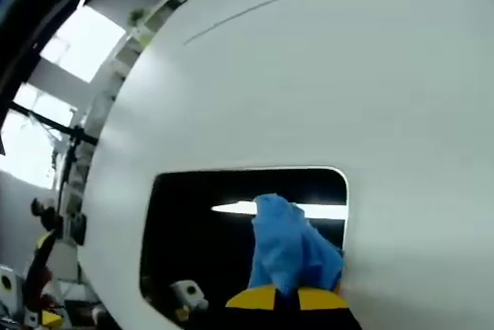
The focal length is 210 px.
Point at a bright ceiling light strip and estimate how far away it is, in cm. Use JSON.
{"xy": [317, 211], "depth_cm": 13.5}
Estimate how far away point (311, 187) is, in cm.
14.1
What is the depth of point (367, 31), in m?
0.156
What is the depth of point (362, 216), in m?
0.125
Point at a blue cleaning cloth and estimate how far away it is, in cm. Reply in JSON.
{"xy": [295, 257], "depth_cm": 10.5}
